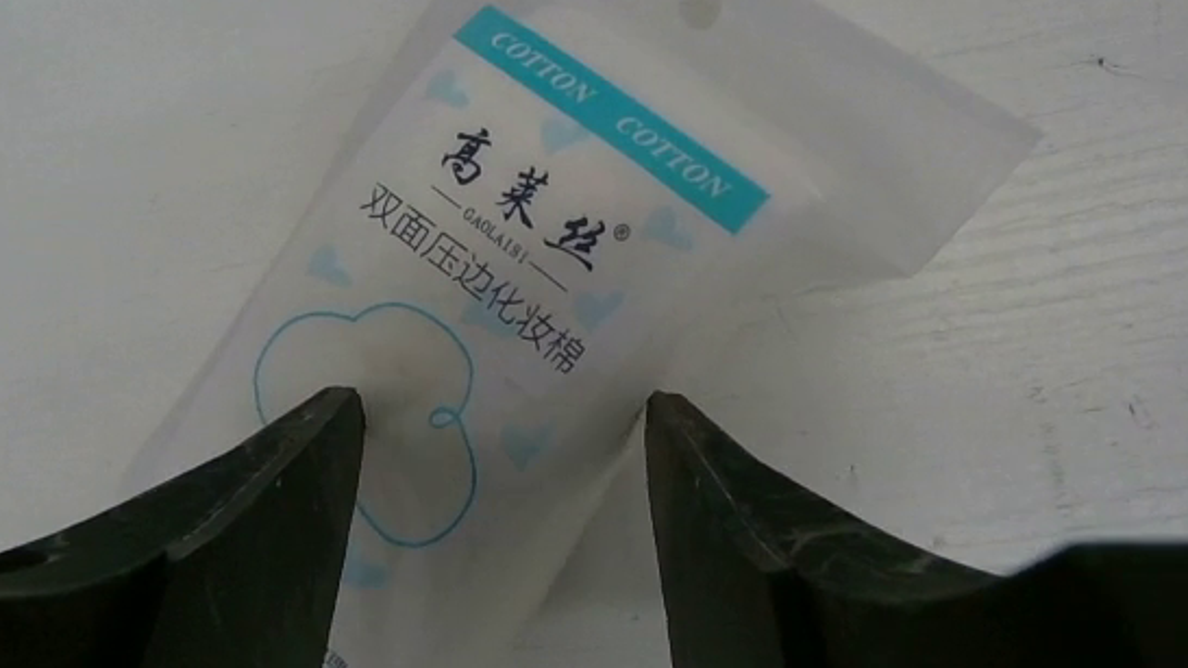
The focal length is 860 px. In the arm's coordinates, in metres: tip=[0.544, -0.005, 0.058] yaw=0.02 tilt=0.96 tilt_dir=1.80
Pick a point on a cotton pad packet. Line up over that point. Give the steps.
Cotton pad packet: at (549, 286)
Spot straight below the gripper: (501, 411)
Error right in the picture ~ 0.011 m
Error up in the picture ~ 0.021 m
Picture right, in the arm's axes = (cos(yaw), sin(yaw)) = (cos(0.02), sin(0.02)) = (1.000, 0.020)
Picture up, in the arm's axes = (-sin(yaw), cos(yaw)) = (-0.020, 1.000)
Move = error right * picture right + error up * picture up = 0.011 * (1.000, 0.020) + 0.021 * (-0.020, 1.000) = (0.011, 0.021) m
New position = tip + move = (0.544, -0.005) + (0.011, 0.021) = (0.555, 0.016) m
Length of the move = sqrt(0.011**2 + 0.021**2) = 0.024 m
Lined up already (within 0.02 m)? 0.024 >= 0.02, so no
